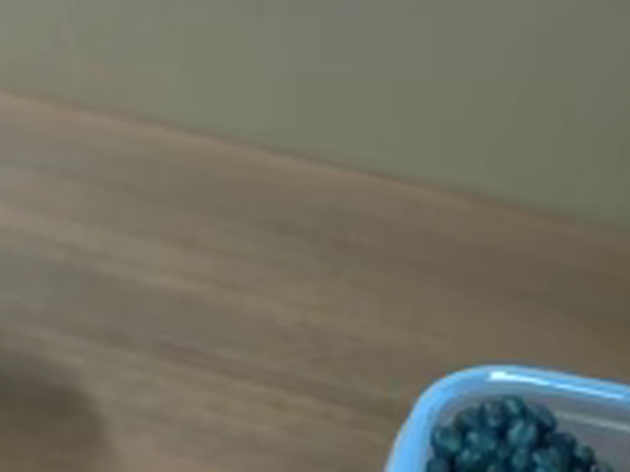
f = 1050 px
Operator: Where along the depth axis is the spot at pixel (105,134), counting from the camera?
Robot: 63.0 cm
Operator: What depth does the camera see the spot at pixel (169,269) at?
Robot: 50.6 cm
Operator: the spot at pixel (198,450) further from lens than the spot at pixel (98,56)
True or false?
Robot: False
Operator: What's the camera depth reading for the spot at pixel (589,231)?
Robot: 61.1 cm
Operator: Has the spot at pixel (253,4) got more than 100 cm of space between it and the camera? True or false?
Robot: False
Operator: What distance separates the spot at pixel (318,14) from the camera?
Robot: 60.8 cm
